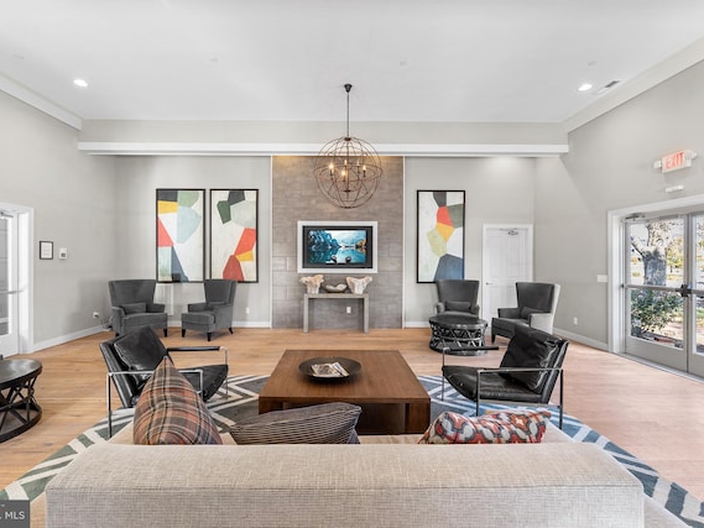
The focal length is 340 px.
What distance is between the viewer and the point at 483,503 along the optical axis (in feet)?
2.50

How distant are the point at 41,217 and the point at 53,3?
9.84ft

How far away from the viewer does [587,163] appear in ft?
17.4

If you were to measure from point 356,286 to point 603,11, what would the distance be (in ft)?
15.0

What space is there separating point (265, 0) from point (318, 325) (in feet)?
15.9

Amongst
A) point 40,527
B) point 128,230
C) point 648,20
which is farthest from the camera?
point 128,230

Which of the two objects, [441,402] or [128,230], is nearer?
[441,402]

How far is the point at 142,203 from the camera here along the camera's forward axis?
6239 mm

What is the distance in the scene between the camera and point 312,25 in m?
3.24

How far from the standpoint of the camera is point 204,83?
423 centimetres

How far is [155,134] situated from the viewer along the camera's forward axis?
207 inches

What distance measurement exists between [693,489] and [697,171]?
11.1ft

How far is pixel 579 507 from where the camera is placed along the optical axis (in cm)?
78

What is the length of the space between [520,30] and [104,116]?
5.84 m

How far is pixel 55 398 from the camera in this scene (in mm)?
3057

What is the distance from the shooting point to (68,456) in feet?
7.15

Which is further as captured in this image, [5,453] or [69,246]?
[69,246]

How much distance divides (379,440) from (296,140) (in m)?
4.78

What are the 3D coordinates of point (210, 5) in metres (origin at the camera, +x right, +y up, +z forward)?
(-1.27, 2.32, 2.98)

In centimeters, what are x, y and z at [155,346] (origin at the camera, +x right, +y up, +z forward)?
(-161, -68, 270)

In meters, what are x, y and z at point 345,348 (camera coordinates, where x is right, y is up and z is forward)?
(-0.10, -1.24, 4.95)

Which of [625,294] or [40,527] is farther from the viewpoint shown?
[625,294]

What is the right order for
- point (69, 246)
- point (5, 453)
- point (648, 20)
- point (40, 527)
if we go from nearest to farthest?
1. point (40, 527)
2. point (5, 453)
3. point (648, 20)
4. point (69, 246)
